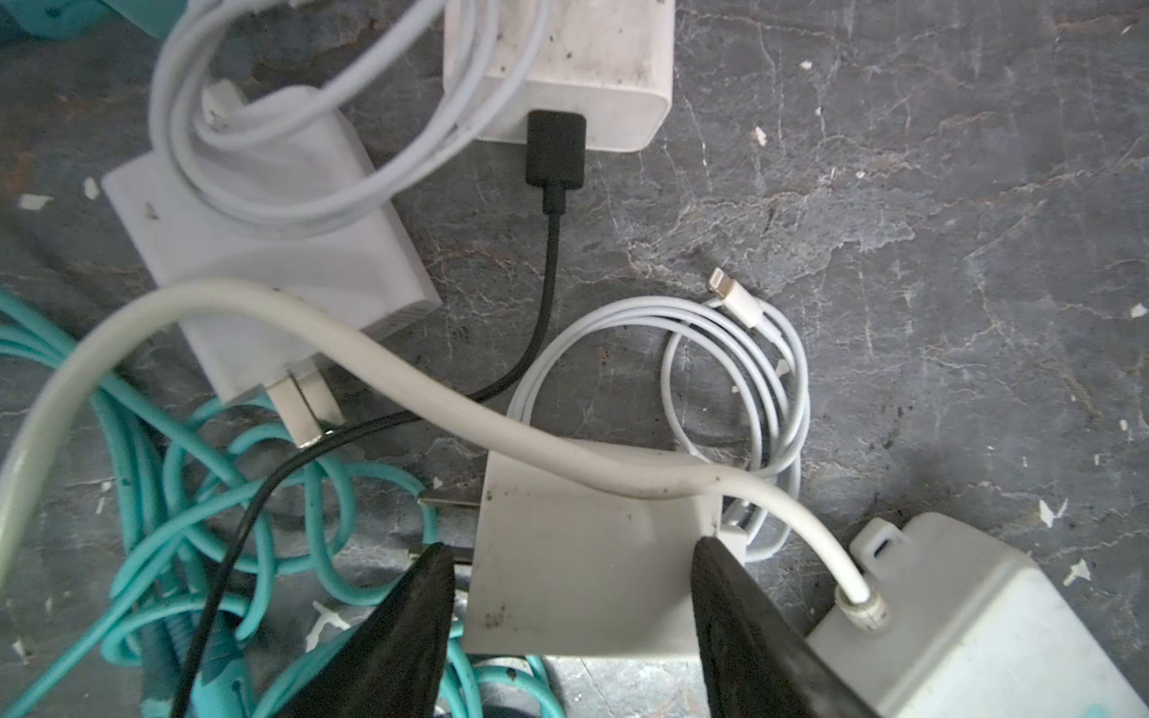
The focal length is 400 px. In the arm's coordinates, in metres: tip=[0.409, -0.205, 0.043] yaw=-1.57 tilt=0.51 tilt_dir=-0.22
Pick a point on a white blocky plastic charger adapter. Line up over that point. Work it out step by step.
White blocky plastic charger adapter: pixel (604, 66)
Where the gripper would land: (574, 570)
Gap right in the image ≈ 0.006 m
Gap up in the image ≈ 0.110 m
Image right, in the arm's axes = (cos(yaw), sin(yaw)) = (cos(-1.57), sin(-1.57)) = (0.001, -1.000)
Image up, in the arm's axes = (-sin(yaw), cos(yaw)) = (1.000, 0.001)
Move = gap right * image right + gap up * image up = 0.006 * (0.001, -1.000) + 0.110 * (1.000, 0.001) = (0.110, -0.006) m
New position = tip + move = (0.409, -0.205) + (0.110, -0.006) = (0.519, -0.211) m
Distance to move = sqrt(0.110^2 + (-0.006)^2) = 0.110 m
Lined up already (within 0.02 m)? 0.110 >= 0.02, so no
